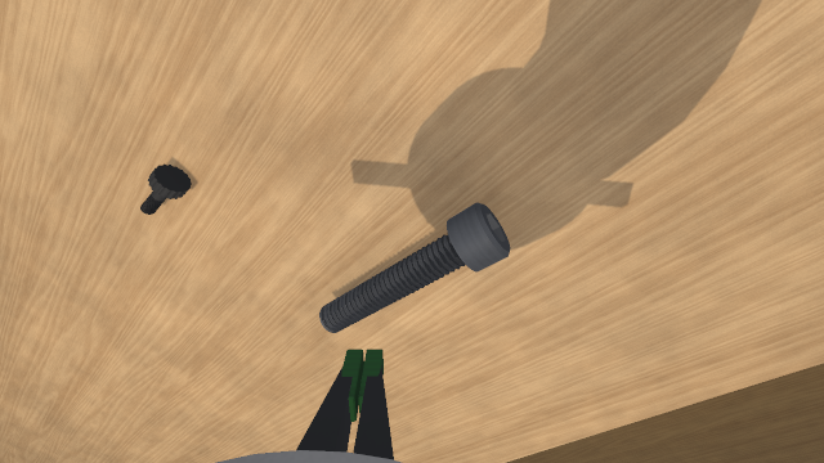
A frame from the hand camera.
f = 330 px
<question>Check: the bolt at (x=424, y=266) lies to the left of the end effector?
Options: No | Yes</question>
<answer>No</answer>
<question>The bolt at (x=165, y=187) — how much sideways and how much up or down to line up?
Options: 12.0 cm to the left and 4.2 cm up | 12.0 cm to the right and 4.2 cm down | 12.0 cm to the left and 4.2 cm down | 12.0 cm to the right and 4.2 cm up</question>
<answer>12.0 cm to the left and 4.2 cm up</answer>
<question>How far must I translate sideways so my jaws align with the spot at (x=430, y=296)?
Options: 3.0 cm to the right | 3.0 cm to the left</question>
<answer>3.0 cm to the right</answer>
